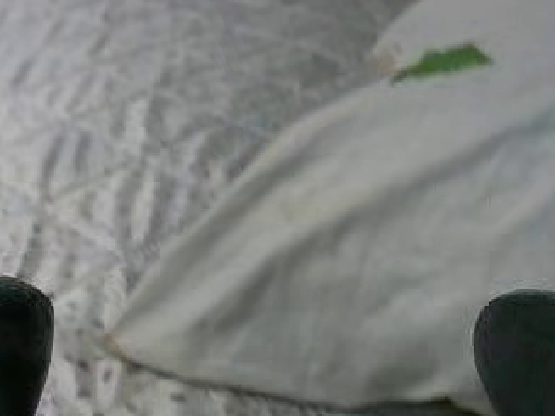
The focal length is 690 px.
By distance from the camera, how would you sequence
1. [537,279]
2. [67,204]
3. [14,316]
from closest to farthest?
[14,316] → [537,279] → [67,204]

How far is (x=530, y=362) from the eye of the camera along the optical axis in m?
0.090

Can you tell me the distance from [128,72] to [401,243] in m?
0.474

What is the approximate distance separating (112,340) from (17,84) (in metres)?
0.413

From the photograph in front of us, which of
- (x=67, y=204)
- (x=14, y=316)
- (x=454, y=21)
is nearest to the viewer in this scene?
(x=14, y=316)

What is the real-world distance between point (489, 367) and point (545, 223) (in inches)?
8.10

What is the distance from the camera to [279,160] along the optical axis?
0.360m

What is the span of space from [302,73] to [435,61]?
13.96 inches

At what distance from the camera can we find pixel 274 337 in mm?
341

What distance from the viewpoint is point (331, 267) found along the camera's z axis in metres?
0.329

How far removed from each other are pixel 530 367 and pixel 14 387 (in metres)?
0.067

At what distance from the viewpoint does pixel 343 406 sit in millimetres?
342

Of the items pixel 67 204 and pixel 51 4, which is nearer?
pixel 67 204

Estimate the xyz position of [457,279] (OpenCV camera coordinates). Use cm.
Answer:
(7.6, 3.1, 30.1)

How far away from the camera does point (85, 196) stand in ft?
1.678

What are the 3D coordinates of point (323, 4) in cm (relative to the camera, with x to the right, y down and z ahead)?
(5.5, -25.1, 90.1)

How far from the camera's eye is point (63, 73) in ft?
2.336

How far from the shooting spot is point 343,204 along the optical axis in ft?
1.086

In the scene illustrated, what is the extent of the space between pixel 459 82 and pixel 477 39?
3.9 centimetres

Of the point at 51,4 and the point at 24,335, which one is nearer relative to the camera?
the point at 24,335

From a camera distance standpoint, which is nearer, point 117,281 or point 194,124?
point 117,281

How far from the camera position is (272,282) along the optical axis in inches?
13.36

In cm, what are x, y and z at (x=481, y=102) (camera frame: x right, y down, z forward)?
(9.3, -4.7, 33.5)
